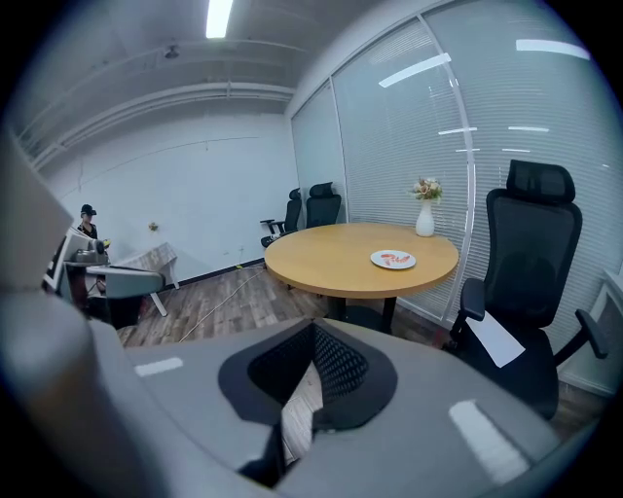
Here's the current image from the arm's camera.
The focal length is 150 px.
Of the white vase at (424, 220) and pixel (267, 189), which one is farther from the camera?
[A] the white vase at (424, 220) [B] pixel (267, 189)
[B] pixel (267, 189)
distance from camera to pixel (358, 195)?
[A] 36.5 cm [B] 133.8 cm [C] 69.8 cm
[B] 133.8 cm
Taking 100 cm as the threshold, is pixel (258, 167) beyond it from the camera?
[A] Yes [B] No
[A] Yes
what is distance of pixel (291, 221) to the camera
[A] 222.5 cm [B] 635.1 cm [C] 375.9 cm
[A] 222.5 cm
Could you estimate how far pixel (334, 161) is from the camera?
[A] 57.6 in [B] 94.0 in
[A] 57.6 in
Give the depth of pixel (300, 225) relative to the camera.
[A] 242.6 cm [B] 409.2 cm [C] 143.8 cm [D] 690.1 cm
[A] 242.6 cm
